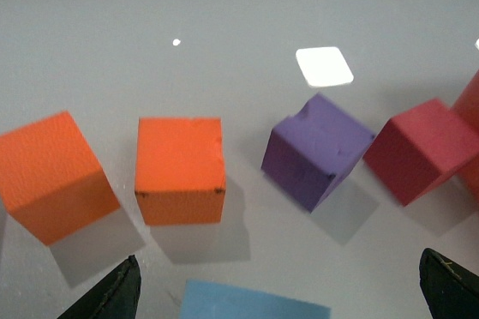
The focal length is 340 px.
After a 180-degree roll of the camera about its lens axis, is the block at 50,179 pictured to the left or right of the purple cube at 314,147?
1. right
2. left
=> 1. right
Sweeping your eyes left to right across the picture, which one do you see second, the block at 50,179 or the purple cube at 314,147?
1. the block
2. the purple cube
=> 2. the purple cube
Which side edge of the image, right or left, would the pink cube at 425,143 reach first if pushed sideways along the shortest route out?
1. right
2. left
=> 1. right
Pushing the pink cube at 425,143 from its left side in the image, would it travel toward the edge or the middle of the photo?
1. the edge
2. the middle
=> 1. the edge
